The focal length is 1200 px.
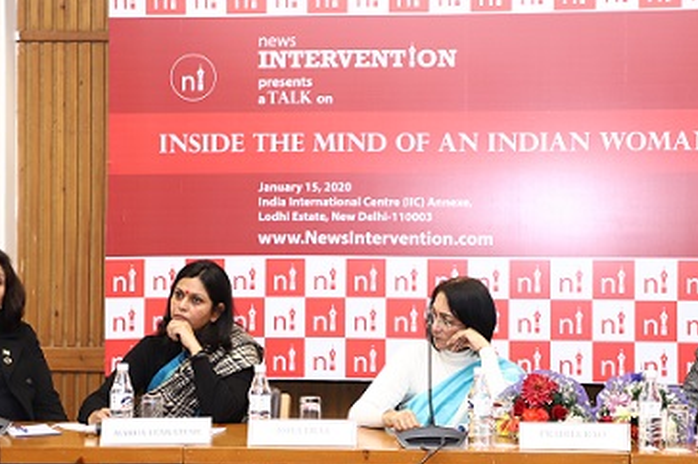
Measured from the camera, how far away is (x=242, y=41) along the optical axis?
15.8 ft

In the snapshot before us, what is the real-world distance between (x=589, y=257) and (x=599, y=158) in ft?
1.28

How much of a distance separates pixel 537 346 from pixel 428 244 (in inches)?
23.0

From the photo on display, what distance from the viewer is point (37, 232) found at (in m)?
5.06

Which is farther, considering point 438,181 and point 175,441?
point 438,181

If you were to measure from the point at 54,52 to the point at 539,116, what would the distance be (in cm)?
203

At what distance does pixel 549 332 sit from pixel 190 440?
2.02 meters

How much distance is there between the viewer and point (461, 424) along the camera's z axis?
344 cm

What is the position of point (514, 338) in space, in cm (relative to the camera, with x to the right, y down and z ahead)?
(65, 42, 470)

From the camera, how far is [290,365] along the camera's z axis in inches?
188

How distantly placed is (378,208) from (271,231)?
44 cm

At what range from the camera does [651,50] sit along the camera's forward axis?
4620 millimetres

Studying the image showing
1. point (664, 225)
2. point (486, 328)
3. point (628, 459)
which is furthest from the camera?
point (664, 225)

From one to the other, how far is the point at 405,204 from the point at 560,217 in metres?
0.61

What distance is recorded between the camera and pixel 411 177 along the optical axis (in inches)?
187

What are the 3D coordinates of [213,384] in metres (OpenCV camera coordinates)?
(-0.39, 0.44, 3.51)

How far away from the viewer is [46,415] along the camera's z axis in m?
3.88

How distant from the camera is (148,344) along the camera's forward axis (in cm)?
380

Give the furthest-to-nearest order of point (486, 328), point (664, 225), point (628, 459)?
1. point (664, 225)
2. point (486, 328)
3. point (628, 459)

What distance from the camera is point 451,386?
352 centimetres

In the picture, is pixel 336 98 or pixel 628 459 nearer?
pixel 628 459

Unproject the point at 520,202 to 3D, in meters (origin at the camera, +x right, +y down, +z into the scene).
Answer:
(0.67, -0.12, 4.70)

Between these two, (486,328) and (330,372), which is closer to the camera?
(486,328)
